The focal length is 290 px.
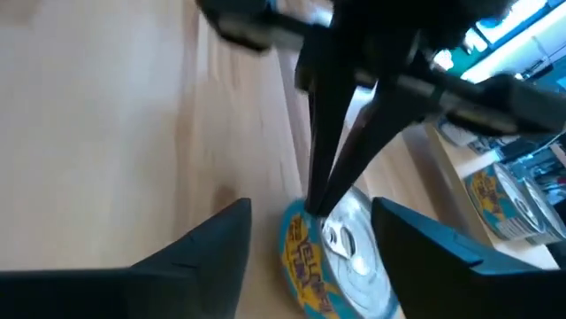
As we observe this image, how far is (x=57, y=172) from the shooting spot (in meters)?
0.130

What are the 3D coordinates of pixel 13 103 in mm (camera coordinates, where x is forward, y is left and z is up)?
(133, 128, 27)

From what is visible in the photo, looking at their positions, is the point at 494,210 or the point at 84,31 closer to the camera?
the point at 84,31

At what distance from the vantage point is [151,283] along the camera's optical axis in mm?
42

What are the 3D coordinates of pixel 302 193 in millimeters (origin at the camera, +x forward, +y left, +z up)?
(221, -10, -25)

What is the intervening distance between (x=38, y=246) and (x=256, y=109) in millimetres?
164

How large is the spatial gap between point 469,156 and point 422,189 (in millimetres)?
97

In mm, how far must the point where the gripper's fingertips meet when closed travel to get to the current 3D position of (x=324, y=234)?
48

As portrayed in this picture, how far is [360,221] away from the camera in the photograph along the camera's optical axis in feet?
0.605

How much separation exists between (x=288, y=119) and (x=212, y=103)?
0.074 metres

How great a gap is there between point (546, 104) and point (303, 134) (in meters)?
0.170

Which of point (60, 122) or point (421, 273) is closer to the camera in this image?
point (421, 273)

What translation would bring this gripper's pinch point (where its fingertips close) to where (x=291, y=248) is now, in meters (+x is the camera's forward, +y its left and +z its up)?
(0.049, 0.009, -0.030)

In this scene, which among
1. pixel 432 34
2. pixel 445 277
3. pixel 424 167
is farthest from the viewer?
pixel 424 167

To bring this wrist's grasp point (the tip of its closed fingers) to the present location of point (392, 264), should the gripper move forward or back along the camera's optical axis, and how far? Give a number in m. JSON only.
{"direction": "back", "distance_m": 0.020}

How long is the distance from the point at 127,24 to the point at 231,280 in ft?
0.658

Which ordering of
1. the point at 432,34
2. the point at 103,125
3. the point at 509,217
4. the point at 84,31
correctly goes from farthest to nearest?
the point at 509,217
the point at 84,31
the point at 103,125
the point at 432,34

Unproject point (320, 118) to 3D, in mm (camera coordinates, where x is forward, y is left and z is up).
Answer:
(141, -15, 21)

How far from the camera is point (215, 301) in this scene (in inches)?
2.70

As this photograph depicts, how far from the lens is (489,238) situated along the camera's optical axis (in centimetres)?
29.1

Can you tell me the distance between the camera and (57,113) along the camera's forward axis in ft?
0.466

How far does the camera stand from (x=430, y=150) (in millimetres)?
444

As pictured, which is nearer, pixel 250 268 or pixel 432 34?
pixel 432 34

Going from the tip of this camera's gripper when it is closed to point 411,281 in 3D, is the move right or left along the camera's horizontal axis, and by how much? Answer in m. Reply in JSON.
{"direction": "right", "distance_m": 0.023}

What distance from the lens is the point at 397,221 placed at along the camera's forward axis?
0.281 ft

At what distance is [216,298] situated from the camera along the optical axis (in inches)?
2.72

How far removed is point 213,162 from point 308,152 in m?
0.094
